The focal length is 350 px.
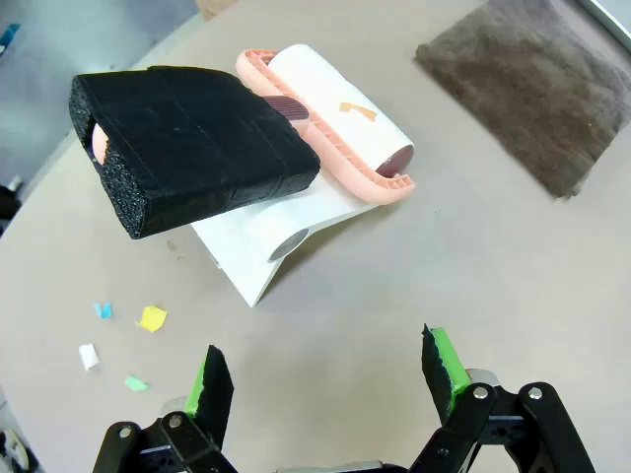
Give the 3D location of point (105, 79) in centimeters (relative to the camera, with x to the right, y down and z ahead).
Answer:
(-8.5, -6.9, 11.0)

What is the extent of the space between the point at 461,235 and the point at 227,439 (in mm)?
228

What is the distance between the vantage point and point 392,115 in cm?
25.0

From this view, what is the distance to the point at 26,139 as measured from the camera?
45.93 inches

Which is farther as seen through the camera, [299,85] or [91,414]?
[91,414]

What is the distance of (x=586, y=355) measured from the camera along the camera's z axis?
0.213 metres

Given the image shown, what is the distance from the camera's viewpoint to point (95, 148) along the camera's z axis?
104 mm

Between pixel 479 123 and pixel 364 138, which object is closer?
pixel 364 138

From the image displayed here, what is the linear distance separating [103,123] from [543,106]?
28.4cm

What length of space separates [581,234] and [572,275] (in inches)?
1.32

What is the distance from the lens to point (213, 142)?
0.121 metres

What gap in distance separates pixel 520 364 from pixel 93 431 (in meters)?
0.364

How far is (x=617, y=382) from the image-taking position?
205 millimetres

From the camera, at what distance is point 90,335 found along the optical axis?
0.261 meters

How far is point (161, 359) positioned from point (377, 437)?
172mm

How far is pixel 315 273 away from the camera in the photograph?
0.800 feet

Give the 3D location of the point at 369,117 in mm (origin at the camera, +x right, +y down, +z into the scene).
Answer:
(26, -76, 187)

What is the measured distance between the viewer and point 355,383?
233 millimetres

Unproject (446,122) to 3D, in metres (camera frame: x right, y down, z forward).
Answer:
(0.093, -0.099, 0.245)

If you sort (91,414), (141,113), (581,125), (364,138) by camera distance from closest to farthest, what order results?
(141,113) < (364,138) < (581,125) < (91,414)

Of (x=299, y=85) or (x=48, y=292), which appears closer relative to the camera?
(x=299, y=85)

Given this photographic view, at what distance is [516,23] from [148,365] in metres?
0.425

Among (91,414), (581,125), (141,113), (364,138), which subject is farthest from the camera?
(91,414)
